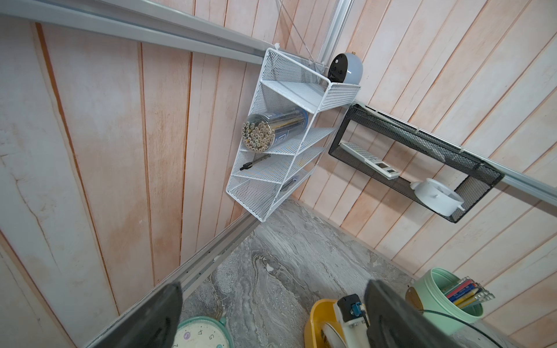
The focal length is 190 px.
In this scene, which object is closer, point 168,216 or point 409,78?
point 168,216

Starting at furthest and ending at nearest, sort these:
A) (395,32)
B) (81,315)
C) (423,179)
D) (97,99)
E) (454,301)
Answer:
(423,179) → (395,32) → (454,301) → (81,315) → (97,99)

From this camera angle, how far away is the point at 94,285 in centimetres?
30.0

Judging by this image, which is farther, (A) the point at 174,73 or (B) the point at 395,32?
(B) the point at 395,32

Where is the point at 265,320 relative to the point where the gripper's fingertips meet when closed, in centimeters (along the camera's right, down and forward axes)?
(-1.8, 22.7, 30.8)

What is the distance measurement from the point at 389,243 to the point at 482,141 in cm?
36.9

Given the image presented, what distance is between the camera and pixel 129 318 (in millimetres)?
69

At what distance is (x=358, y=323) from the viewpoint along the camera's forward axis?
29.5 centimetres

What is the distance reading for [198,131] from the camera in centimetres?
33.5

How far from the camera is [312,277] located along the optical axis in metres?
0.512

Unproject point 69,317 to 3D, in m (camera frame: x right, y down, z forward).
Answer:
(-0.304, 0.195, 0.289)

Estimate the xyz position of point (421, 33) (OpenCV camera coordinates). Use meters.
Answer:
(0.360, -0.329, 0.474)

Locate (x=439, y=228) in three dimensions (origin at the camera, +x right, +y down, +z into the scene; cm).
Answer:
(49.5, 14.2, 57.9)

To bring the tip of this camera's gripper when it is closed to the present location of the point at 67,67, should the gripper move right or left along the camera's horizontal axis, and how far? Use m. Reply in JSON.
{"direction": "left", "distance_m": 0.181}

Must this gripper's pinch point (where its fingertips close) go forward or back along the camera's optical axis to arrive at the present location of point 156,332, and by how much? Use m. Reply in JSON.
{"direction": "back", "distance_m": 0.017}

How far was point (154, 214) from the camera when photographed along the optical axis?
339mm

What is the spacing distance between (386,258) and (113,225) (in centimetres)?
74.6

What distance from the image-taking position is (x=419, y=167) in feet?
1.851

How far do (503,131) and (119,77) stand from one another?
29.41 inches

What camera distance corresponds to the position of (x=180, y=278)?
448 millimetres

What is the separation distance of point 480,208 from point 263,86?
25.15 inches

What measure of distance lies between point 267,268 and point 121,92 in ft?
1.449

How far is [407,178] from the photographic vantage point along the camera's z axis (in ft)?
1.928

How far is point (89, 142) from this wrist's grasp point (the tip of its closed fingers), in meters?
0.246

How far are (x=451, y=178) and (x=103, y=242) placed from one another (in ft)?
2.565

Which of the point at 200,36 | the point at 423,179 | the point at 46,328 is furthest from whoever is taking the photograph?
the point at 423,179

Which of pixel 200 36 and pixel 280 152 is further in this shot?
pixel 280 152
